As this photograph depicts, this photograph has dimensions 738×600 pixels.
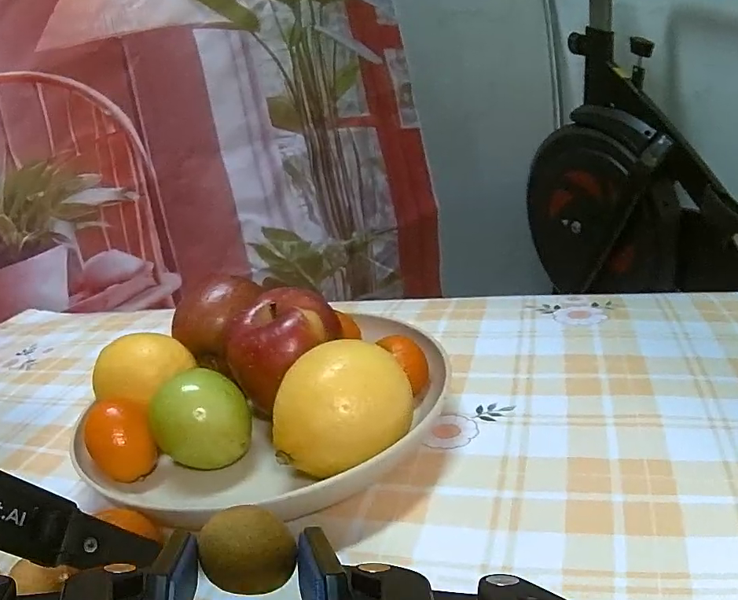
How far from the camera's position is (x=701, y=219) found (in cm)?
102.8

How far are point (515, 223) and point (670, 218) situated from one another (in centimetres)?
52.6

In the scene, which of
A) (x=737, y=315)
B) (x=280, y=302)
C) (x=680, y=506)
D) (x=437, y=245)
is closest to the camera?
(x=680, y=506)

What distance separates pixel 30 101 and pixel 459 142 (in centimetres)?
108.6

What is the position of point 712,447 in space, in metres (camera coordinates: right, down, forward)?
(0.161, 0.057, 0.230)

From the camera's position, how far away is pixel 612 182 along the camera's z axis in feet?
3.857

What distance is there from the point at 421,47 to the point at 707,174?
2.459 ft

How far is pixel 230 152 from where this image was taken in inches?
32.61

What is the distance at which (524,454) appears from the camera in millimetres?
249

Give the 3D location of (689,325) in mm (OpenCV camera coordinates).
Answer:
(216, 7, 351)

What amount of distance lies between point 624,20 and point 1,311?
150.5 cm

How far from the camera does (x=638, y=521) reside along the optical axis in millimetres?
197

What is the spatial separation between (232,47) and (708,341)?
2.401ft

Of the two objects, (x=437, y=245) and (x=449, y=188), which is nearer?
(x=437, y=245)

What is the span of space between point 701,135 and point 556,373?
4.036ft

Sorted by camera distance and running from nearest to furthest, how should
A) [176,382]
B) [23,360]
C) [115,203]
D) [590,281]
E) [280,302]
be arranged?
[176,382] → [280,302] → [23,360] → [115,203] → [590,281]

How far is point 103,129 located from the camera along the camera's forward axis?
0.700 m

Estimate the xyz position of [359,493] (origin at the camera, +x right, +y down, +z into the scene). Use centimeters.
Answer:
(-0.3, 8.1, 24.0)

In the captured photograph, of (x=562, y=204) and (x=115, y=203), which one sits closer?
(x=115, y=203)

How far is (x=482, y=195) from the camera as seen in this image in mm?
1530

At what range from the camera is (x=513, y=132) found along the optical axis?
1518 mm

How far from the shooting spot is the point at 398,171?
1.012 metres

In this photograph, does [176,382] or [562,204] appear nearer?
[176,382]
